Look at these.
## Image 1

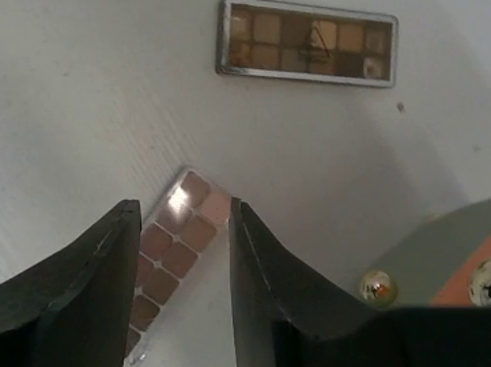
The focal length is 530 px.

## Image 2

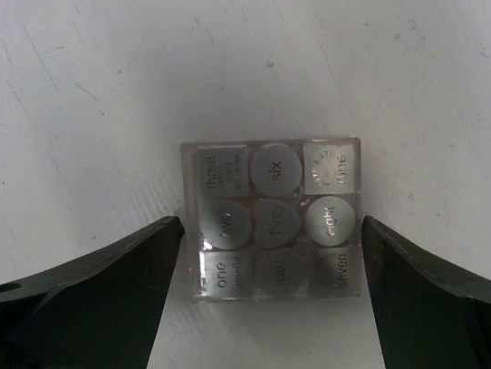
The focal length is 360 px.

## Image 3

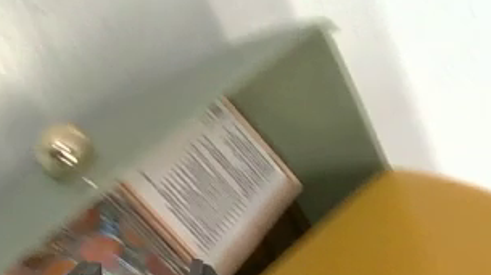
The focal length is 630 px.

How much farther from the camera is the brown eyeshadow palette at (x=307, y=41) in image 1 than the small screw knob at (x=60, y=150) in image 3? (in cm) 11.8 cm
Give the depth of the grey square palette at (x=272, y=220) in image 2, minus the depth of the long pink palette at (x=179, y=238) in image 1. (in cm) -21.6 cm
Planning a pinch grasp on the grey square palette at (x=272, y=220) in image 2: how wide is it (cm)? 6.6 cm
